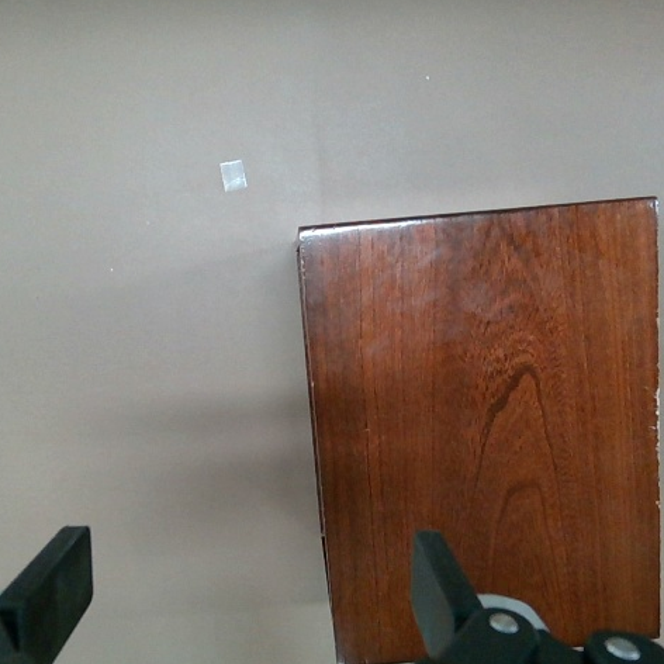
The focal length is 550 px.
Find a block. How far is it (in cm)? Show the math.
Position in the image: (481, 345)
Edge pixels: (314, 448), (656, 418)
Size in the image = √((656 − 314)² + (448 − 418)²) = 343 px
True size ≈ 25.6 cm
Distance from the camera = focal length × true size ÷ size in the image = 550 × 25.6 ÷ 343 = 41.0 cm
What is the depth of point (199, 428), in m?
0.611
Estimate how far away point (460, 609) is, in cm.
11.3
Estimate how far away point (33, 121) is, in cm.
57.0
